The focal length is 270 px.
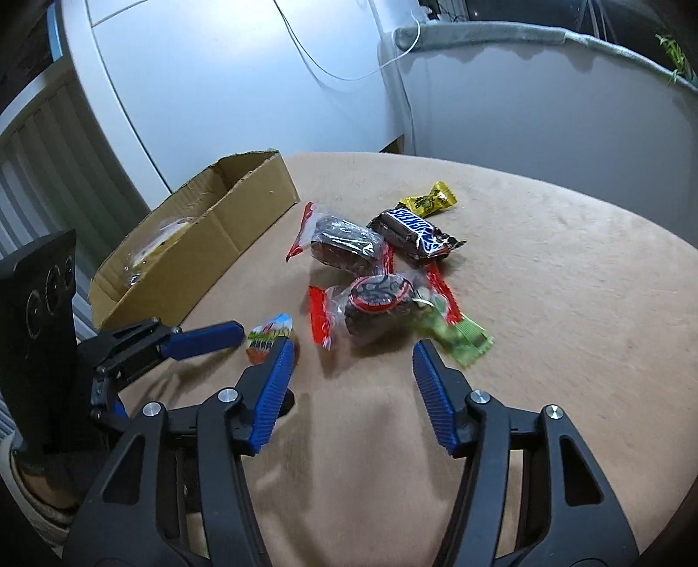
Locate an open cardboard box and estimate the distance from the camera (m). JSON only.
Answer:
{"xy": [208, 235], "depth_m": 0.214}

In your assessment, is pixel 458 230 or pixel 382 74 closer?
pixel 458 230

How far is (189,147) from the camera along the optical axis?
1.016ft

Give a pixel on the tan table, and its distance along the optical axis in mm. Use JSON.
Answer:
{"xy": [567, 283], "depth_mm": 138}

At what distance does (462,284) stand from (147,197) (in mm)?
384

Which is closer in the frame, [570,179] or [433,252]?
[433,252]

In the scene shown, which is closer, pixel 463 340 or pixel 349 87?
pixel 463 340

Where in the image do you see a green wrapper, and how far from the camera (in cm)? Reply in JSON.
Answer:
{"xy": [463, 335], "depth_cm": 14.0}

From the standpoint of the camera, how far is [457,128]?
1.915 ft

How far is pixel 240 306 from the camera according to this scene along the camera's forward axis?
0.206 meters

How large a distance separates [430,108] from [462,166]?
47.5 centimetres

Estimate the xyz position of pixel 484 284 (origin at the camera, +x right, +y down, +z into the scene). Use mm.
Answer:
(87, 5, 160)

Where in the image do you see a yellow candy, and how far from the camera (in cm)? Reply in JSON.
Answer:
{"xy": [429, 200], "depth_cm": 21.6}

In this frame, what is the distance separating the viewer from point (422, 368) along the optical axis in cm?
10.3

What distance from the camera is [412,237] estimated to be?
0.177 meters

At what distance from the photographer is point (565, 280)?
0.460 ft

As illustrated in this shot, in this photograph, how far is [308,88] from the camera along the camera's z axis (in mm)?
423

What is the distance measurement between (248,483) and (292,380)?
7.1 cm

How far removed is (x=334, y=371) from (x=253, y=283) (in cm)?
11.3

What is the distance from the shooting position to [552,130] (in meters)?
0.412

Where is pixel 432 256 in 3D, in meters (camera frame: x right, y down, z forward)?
(0.054, -0.013, 0.170)
